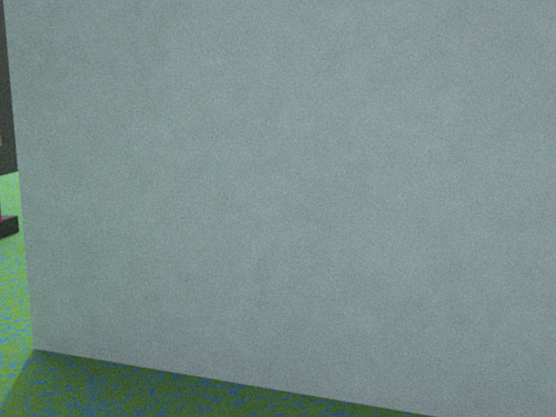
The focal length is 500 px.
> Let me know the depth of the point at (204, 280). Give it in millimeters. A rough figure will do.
Approx. 267 millimetres
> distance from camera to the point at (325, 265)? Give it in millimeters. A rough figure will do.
Approx. 242 millimetres
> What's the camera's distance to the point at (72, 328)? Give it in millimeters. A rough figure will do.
Approx. 302 millimetres
